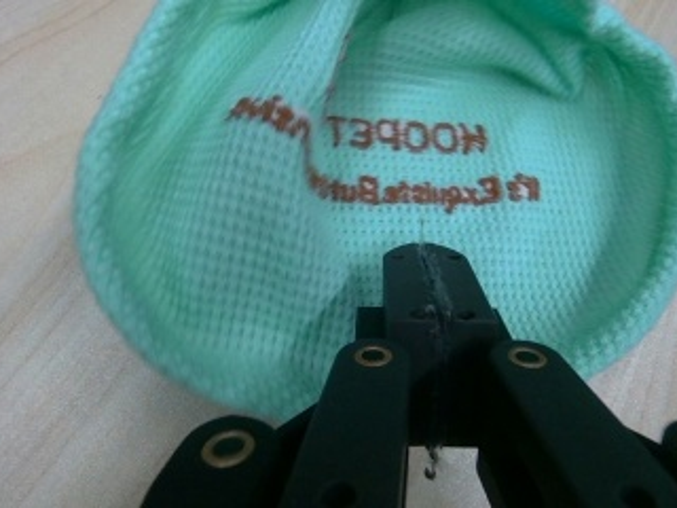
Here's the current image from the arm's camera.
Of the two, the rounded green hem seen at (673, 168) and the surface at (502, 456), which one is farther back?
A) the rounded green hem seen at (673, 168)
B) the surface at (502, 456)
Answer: A) the rounded green hem seen at (673, 168)
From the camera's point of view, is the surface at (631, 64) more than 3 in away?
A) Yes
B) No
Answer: A) Yes
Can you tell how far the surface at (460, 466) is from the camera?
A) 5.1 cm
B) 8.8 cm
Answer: B) 8.8 cm
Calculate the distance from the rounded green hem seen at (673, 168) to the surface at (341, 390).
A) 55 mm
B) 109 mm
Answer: B) 109 mm
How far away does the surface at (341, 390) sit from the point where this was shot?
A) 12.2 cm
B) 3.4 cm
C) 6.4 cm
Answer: C) 6.4 cm
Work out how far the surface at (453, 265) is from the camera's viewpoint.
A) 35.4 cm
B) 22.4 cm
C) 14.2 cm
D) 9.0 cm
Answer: D) 9.0 cm
